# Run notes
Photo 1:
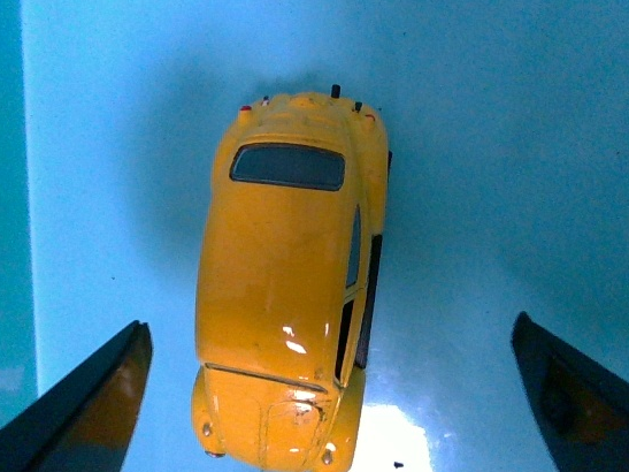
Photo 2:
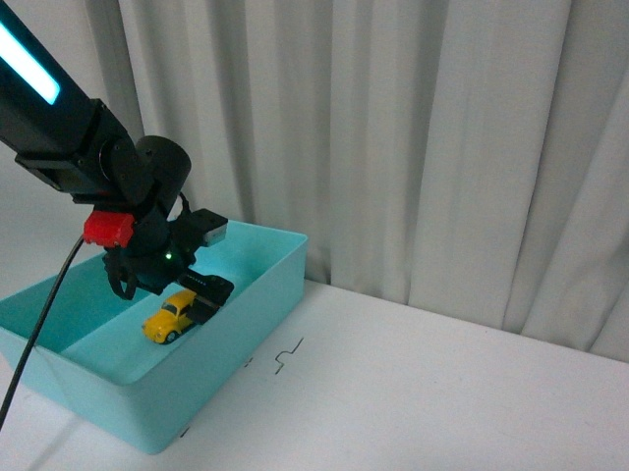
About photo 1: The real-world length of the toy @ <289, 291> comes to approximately 91 mm.
